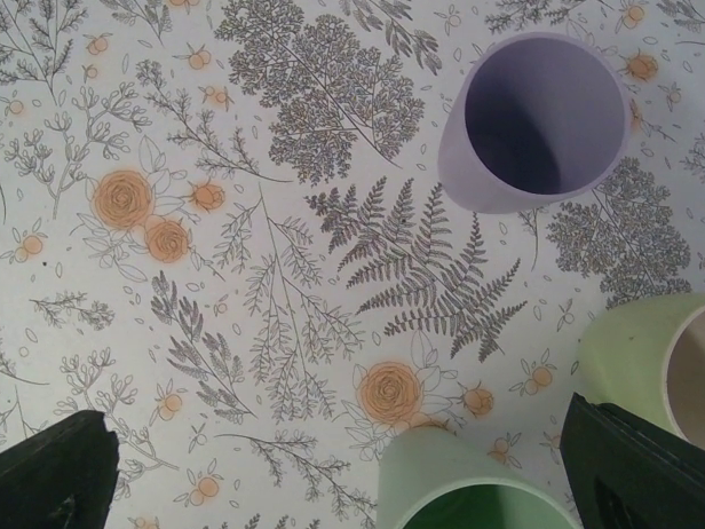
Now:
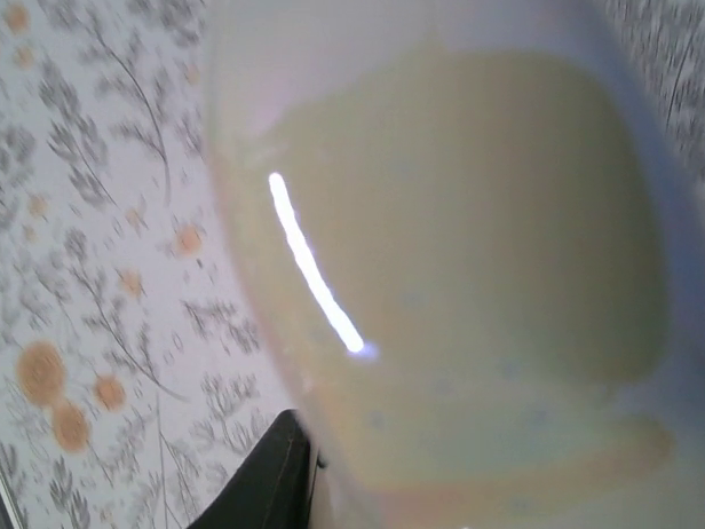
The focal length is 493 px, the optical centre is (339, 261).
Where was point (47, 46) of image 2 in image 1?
out of view
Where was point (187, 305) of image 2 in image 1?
[36, 301]
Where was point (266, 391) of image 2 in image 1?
[121, 356]
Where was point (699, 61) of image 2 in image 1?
[383, 79]
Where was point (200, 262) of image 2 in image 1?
[45, 262]
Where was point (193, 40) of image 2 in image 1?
[13, 78]
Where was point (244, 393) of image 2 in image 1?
[101, 363]
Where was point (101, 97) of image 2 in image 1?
out of view
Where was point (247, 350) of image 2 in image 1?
[100, 327]
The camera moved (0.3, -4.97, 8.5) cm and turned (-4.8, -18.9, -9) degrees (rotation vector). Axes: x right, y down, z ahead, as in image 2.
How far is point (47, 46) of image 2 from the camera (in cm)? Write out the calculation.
Match in image 1: out of view, so can't triangulate
Depth ≈ 31.0 cm
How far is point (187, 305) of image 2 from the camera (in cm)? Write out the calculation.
Match in image 1: (36, 301)
Lens distortion: small
With the camera's turn undone = (36, 301) rotated by (4.8, 18.9, 9) degrees = (229, 227)
Disparity in y = 227 - 305 = -78 px
Pixels from centre = 227 - 261 = -34 px
Depth = (focal length × move down - pixels from centre × move ahead) / disparity = (493 × (-4.97) - (-34) × 8.5) / (-78) = (-2450.21 - (-289)) / (-78) = -2161.21 / (-78) = 27.7 cm
